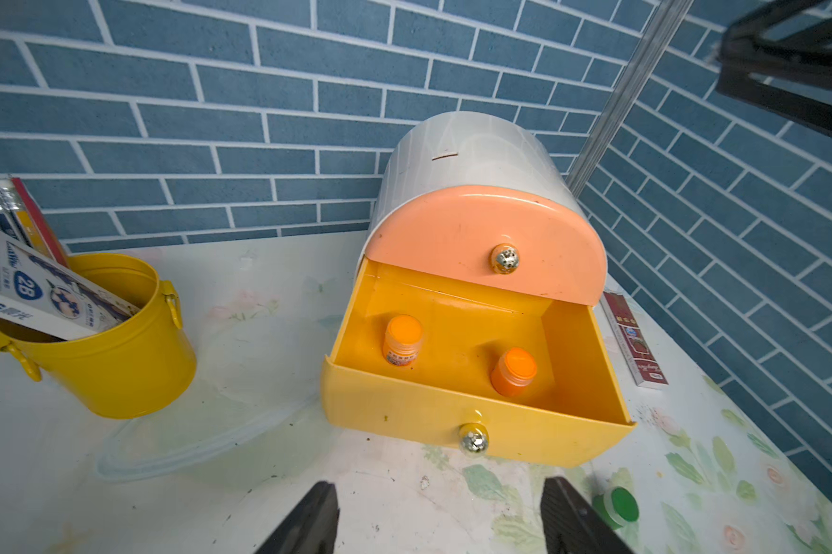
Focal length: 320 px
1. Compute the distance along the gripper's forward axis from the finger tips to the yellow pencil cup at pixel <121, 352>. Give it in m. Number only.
0.147
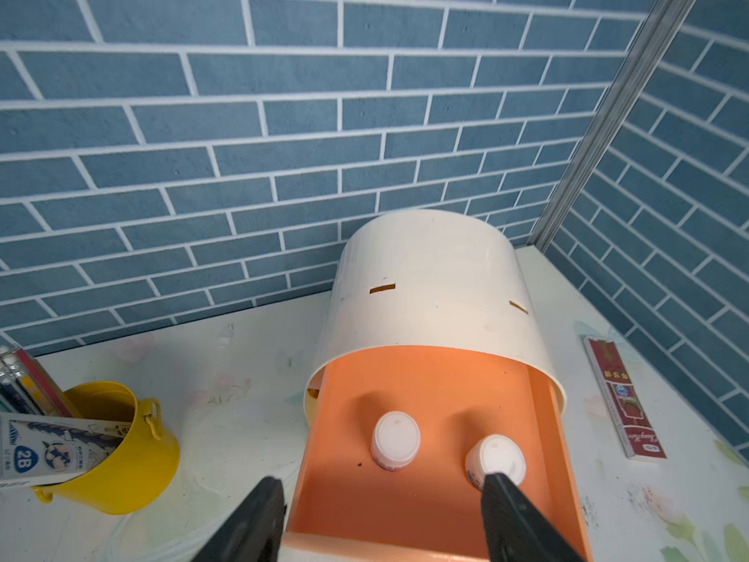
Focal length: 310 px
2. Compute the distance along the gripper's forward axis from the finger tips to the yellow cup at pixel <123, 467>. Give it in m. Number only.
0.136
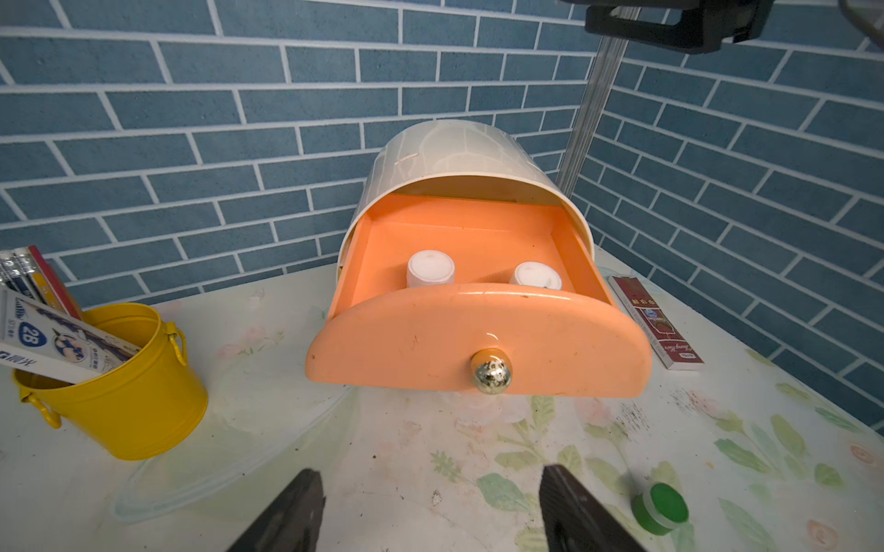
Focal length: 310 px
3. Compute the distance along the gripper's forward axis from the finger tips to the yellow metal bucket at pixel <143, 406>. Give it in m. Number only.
0.145
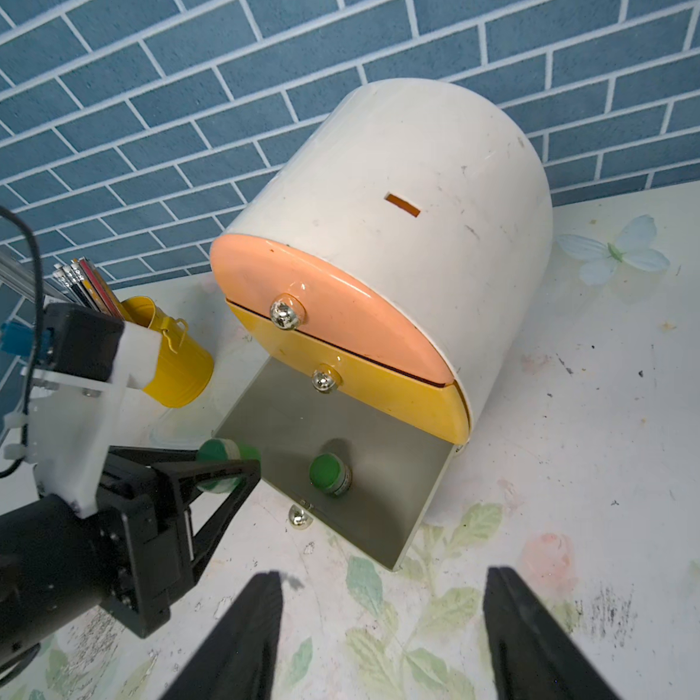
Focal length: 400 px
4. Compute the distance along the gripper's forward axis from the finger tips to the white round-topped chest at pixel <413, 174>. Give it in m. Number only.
0.208
